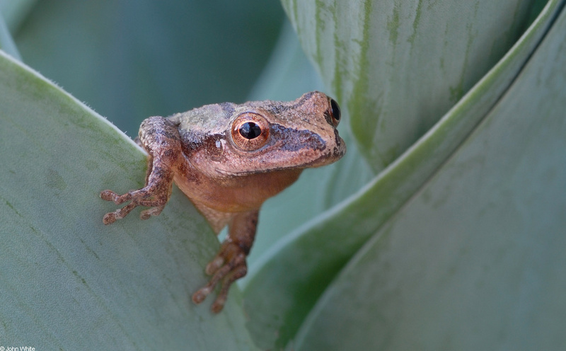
Out of the surface at x=402, y=184 and the surface at x=83, y=62, the one further from the camera is the surface at x=83, y=62.
The frog at x=231, y=168 appears at a camera distance of 59 millimetres.
Going straight from the surface at x=419, y=298 to the frog at x=231, y=168 covers 19 millimetres.
